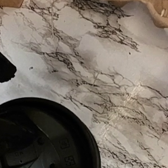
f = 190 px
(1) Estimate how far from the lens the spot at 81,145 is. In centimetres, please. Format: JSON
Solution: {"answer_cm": 11.0}
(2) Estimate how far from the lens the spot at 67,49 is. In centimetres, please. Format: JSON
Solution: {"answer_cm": 25.4}
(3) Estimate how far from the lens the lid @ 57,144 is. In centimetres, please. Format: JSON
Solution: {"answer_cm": 10.8}
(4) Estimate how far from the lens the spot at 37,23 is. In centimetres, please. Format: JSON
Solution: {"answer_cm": 26.7}
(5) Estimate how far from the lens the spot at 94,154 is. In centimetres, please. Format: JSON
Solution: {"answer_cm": 11.0}
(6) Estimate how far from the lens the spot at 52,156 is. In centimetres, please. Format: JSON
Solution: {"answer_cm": 10.6}
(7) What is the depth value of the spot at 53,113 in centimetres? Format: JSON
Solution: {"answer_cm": 11.7}
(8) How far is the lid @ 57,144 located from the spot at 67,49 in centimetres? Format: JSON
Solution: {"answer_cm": 16.7}
